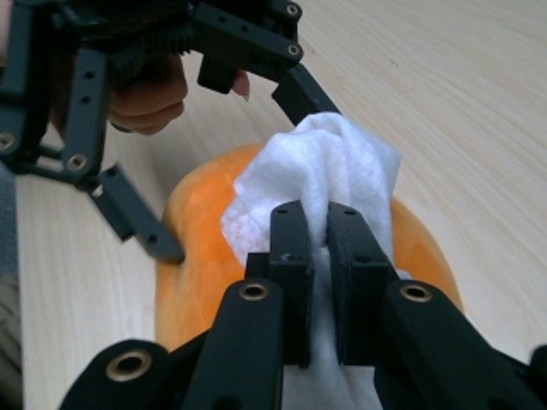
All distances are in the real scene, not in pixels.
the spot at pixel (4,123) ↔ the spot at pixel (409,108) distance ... 282 mm
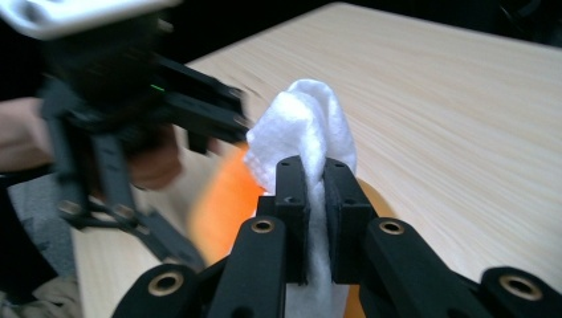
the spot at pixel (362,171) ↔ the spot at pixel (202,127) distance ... 168 mm
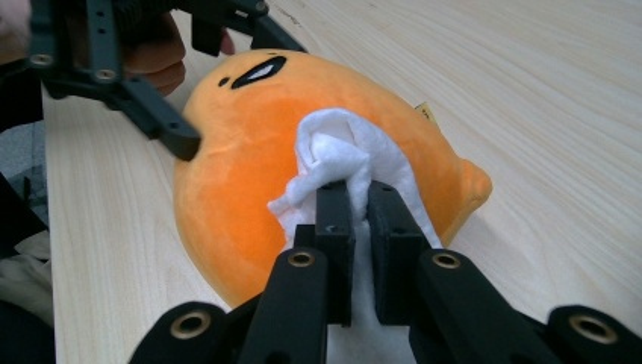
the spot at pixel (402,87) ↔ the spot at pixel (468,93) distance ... 51 mm
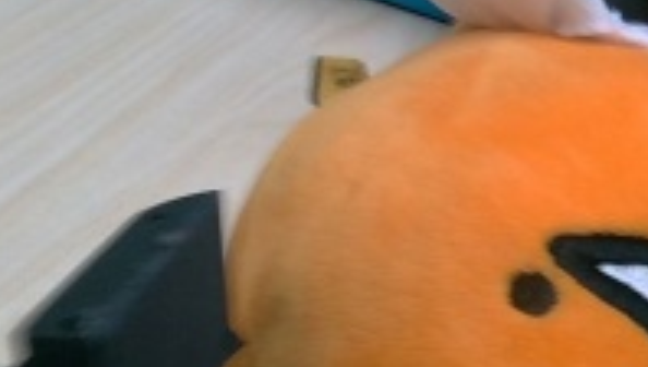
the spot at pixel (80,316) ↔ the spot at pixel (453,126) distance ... 68 mm
